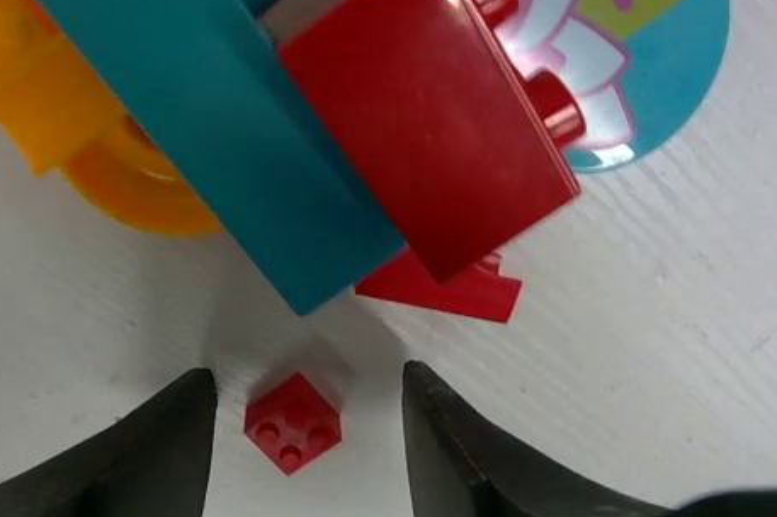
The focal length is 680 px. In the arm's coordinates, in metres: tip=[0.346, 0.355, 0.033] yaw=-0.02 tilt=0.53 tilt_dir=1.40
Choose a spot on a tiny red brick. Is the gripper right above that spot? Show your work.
Tiny red brick: pixel (293, 424)
Where the gripper would land: (307, 374)
Error right in the picture ≈ -0.004 m
Error up in the picture ≈ -0.010 m
Picture right, in the arm's axes = (cos(yaw), sin(yaw)) = (cos(-0.02), sin(-0.02)) = (1.000, -0.020)
Picture up, in the arm's axes = (-sin(yaw), cos(yaw)) = (0.020, 1.000)
Move = error right × picture right + error up × picture up = -0.004 × (1.000, -0.020) + (-0.010) × (0.020, 1.000) = (-0.004, -0.010) m
Goal = tip + move = (0.346, 0.355) + (-0.004, -0.010) = (0.342, 0.345) m
Length of the move = √((-0.004)² + (-0.010)²) = 0.011 m
Lined up (within 0.02 m)? 0.011 < 0.02, so yes
